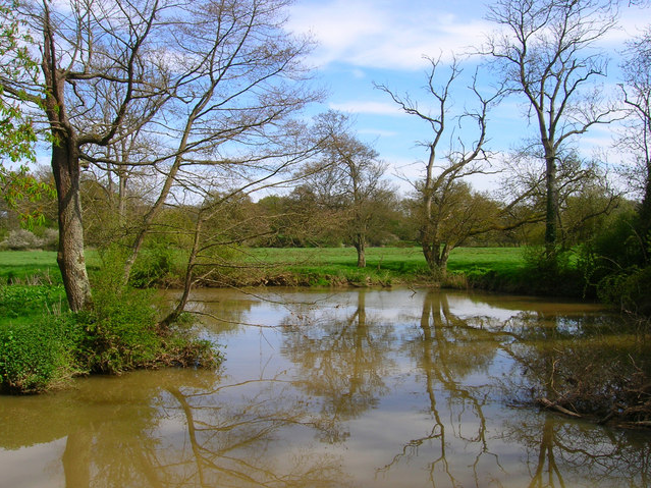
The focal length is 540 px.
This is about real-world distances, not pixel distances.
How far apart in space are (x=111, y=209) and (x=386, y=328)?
779 cm

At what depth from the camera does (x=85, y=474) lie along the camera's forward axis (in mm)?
5955

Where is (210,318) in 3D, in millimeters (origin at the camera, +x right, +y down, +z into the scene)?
(-3502, 2263, 16294)

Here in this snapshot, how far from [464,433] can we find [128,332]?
5725mm

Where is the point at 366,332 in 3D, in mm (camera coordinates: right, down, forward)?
(1087, 2363, 14282)

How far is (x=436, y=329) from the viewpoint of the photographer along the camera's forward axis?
14.7m

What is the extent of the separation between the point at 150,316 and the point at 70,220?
2.34 m

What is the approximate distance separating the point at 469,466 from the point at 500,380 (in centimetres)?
363

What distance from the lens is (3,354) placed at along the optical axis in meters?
7.87

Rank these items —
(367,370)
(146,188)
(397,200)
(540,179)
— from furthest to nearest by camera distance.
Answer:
(397,200), (540,179), (146,188), (367,370)

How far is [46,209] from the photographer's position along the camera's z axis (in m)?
13.5

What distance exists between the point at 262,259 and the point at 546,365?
21.0ft

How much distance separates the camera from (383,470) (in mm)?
5899

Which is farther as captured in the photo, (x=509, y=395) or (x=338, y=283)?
(x=338, y=283)

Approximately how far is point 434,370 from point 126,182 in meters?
10.8

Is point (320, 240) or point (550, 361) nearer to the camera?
point (550, 361)

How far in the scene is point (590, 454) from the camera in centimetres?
622

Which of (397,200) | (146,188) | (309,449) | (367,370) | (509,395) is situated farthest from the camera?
(397,200)

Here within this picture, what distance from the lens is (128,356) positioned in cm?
946

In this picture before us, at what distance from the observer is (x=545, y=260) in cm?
2134

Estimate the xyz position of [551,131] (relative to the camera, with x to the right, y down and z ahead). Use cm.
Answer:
(988, -489, 2340)

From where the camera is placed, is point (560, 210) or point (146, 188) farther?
point (560, 210)

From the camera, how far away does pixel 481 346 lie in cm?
1229
